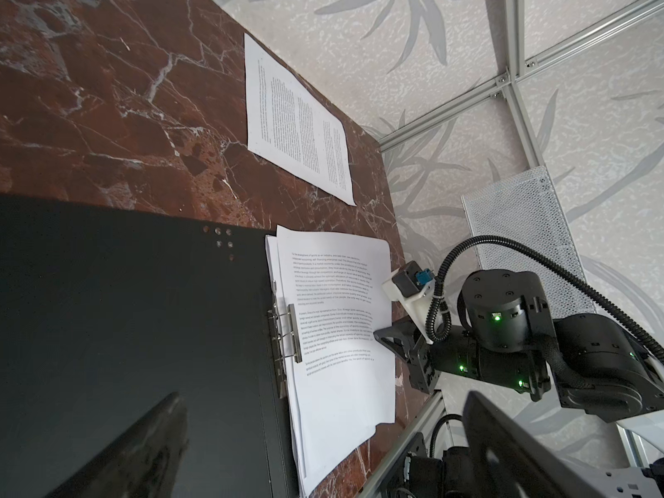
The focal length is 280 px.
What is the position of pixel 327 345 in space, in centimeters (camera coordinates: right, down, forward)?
(-0.8, 14.0, 43.2)

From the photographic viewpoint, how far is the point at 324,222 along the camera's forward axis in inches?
20.41

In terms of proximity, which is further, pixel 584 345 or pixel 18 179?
pixel 584 345

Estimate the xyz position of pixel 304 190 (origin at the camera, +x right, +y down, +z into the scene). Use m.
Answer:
(-0.049, -0.096, 0.489)

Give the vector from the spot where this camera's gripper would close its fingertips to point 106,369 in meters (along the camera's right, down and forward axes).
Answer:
(-0.170, 0.036, 0.115)

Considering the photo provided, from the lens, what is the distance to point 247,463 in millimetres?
285

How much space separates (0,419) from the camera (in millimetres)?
163

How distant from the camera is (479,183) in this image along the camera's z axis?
2.584 feet

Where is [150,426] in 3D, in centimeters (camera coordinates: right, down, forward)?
(-5.0, 4.6, 7.5)

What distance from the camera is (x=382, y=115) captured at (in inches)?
32.14

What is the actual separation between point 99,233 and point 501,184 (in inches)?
30.78

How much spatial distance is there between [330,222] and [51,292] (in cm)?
40.2

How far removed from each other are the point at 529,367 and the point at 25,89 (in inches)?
19.76

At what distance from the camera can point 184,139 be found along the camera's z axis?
0.32 m

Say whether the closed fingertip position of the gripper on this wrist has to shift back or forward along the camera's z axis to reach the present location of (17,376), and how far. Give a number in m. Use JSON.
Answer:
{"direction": "forward", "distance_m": 0.078}

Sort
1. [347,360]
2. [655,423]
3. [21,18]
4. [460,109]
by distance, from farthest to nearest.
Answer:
[460,109]
[347,360]
[655,423]
[21,18]

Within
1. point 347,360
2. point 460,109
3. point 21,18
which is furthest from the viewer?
point 460,109

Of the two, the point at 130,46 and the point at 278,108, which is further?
the point at 278,108

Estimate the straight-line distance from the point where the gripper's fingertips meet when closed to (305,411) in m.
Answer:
0.31

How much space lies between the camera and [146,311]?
9.50 inches

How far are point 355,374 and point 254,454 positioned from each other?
0.22m

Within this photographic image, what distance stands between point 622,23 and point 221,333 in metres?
0.99

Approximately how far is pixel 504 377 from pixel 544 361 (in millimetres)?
41

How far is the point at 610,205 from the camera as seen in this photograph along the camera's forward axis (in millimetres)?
640

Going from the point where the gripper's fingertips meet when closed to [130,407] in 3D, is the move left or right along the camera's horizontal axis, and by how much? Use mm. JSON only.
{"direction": "left", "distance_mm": 156}

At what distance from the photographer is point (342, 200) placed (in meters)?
0.60
